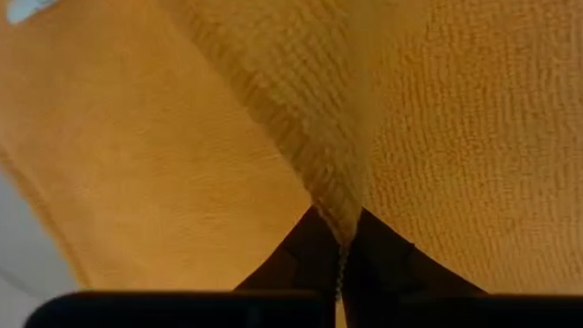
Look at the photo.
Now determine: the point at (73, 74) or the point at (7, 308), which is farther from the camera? point at (7, 308)
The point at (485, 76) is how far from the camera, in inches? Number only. 4.2
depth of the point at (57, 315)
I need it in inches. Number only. 1.4
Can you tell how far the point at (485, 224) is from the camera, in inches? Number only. 5.0
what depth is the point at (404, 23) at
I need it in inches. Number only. 4.0
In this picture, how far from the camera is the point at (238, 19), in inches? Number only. 3.7
